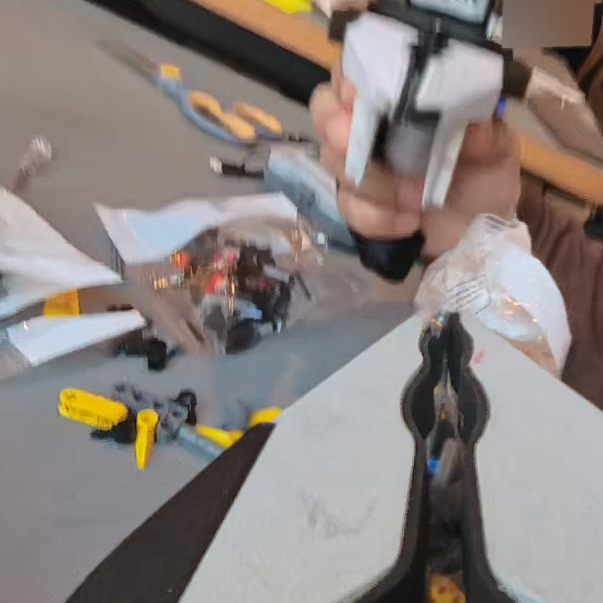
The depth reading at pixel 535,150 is 62.0 cm.
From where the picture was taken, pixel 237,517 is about 8.1 cm away.
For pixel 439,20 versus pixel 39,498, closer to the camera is pixel 39,498.
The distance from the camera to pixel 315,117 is 29.4 cm.
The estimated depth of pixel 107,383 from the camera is 27.5 cm.
